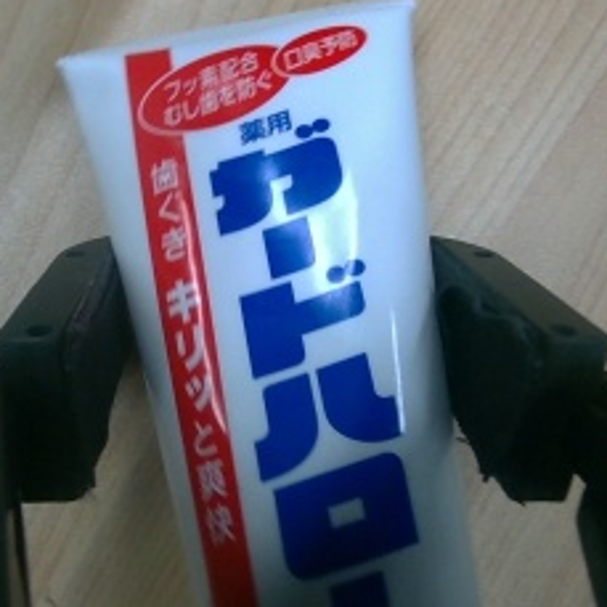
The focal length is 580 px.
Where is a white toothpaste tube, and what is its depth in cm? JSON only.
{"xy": [271, 300], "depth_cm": 7.8}
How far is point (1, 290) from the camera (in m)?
0.107
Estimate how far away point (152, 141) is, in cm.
9.3
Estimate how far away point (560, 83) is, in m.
0.108
